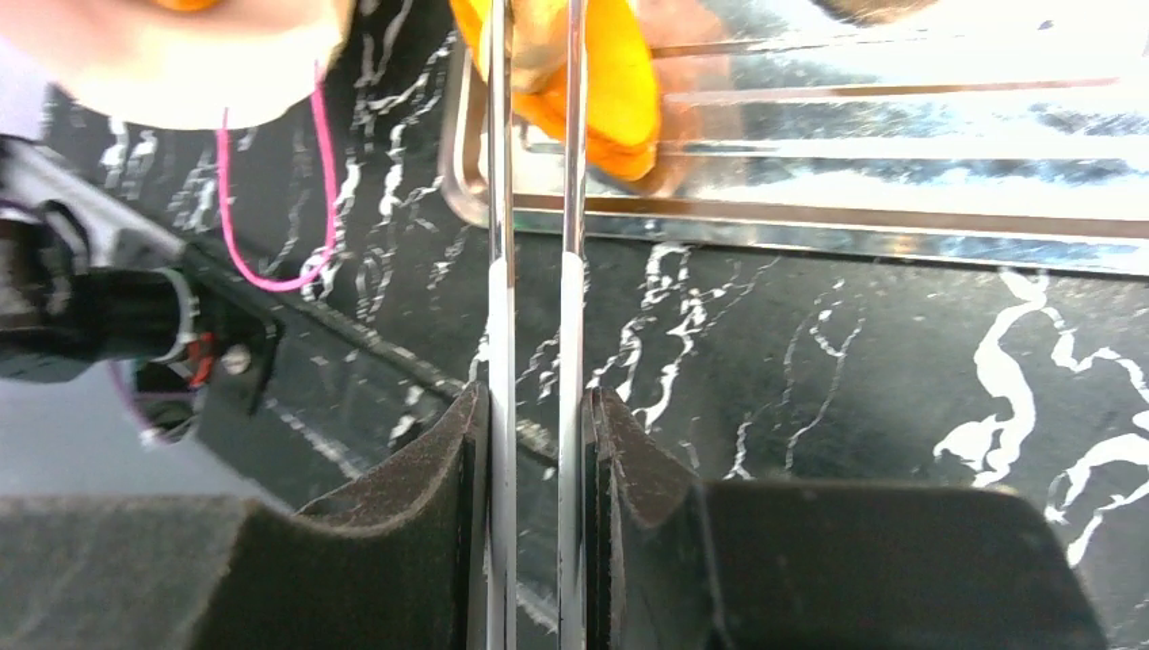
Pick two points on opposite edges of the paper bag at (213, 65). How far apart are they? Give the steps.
Physical size ≈ 14.7 cm
Endpoints: (42, 65), (328, 65)
Size in the image = 328 - 42 = 286 px
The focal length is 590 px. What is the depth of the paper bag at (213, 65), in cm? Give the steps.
Distance = focal length × physical size / size in the image = 590 × 14.7 / 286 = 30.3 cm
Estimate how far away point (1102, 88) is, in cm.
19.8
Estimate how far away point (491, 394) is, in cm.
13.5
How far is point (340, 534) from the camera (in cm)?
4.2
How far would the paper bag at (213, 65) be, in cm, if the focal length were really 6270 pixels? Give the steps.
Distance = focal length × physical size / size in the image = 6270 × 14.7 / 286 = 322.3 cm
